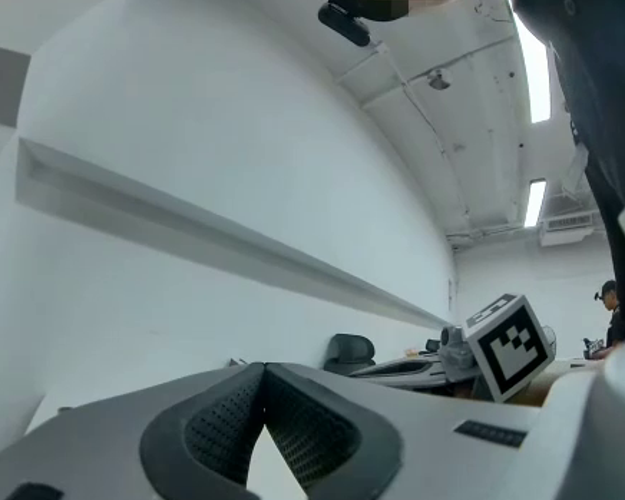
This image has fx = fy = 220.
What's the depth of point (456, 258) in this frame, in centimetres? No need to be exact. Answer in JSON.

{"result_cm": 478}

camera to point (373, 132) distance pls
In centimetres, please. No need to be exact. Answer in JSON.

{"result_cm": 197}

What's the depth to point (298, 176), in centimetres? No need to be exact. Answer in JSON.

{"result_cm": 103}

